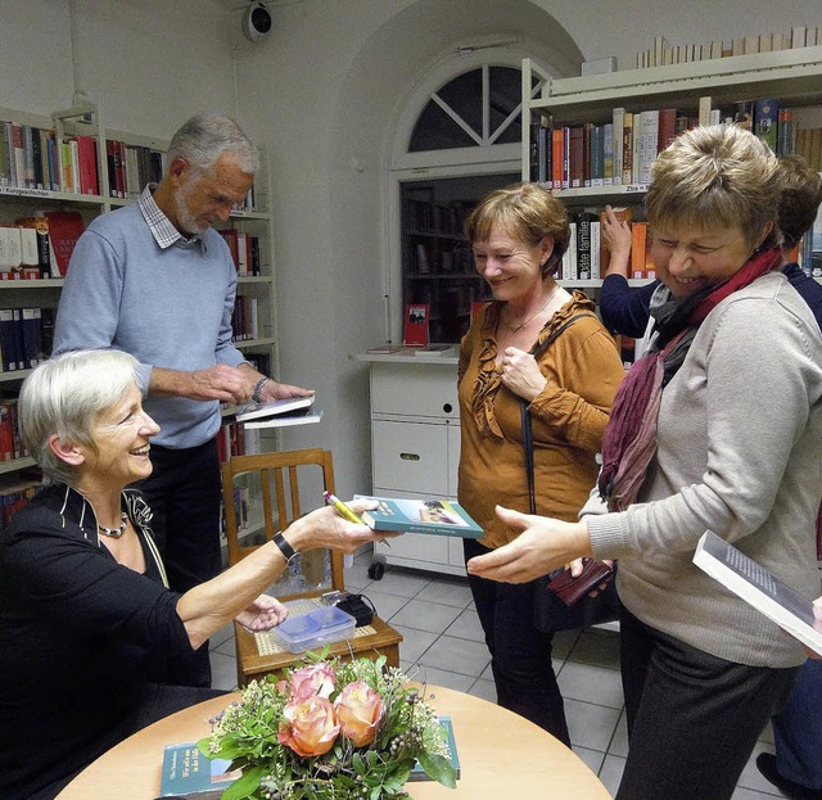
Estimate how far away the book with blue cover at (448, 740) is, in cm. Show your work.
Opposite edges: (449, 717), (409, 780)
True span: about 12.2 cm
Span in the image = sqrt((449 - 409)^2 + (780 - 717)^2) = 75 px
Focal length: about 720 px
Distance = focal length * true span / span in the image = 720 * 12.2 / 75 = 117.1 cm
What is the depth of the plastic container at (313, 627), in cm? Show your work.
Opposite edges: (275, 641), (354, 618)
True span: about 22.8 cm
Span in the image = sqrt((354 - 275)^2 + (641 - 618)^2) = 82 px
Distance = focal length * true span / span in the image = 720 * 22.8 / 82 = 200.2 cm
